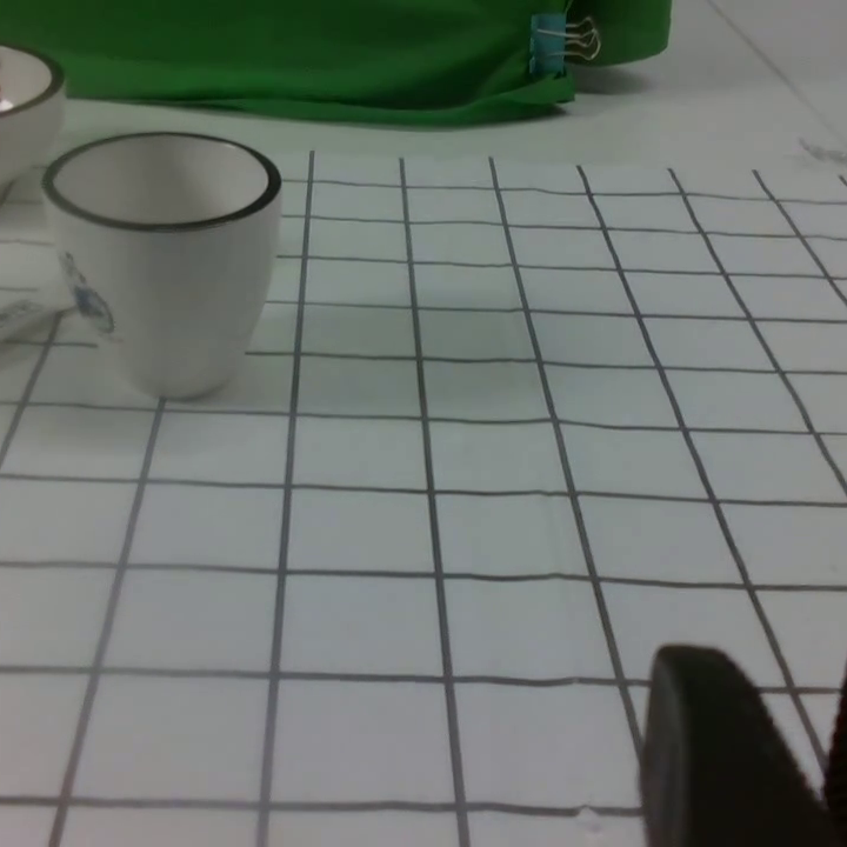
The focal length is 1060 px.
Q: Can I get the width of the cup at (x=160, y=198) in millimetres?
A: ~69 mm.
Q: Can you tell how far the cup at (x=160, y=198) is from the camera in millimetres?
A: ~396 mm.
